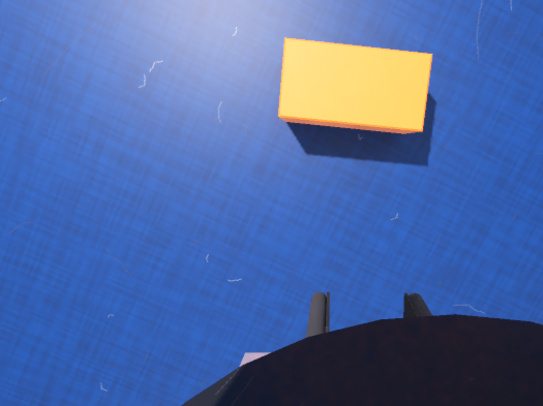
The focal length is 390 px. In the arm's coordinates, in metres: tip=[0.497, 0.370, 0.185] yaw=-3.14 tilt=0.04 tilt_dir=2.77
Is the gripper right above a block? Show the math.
Block: at (354, 86)
Where the gripper would land: (339, 219)
Error right in the picture ≈ 0.004 m
Error up in the picture ≈ 0.079 m
Picture right, in the arm's axes = (cos(yaw), sin(yaw)) = (cos(-3.14), sin(-3.14)) = (-1.000, -0.002)
Picture up, in the arm's axes = (-sin(yaw), cos(yaw)) = (0.002, -1.000)
Move = error right · picture right + error up · picture up = 0.004 · (-1.000, -0.002) + 0.079 · (0.002, -1.000) = (-0.004, -0.079) m
New position = tip + move = (0.497, 0.370) + (-0.004, -0.079) = (0.493, 0.291) m
Length of the move = √((-0.004)² + (-0.079)²) = 0.079 m
Lined up (within 0.02 m)? 0.079 ≥ 0.02, so no
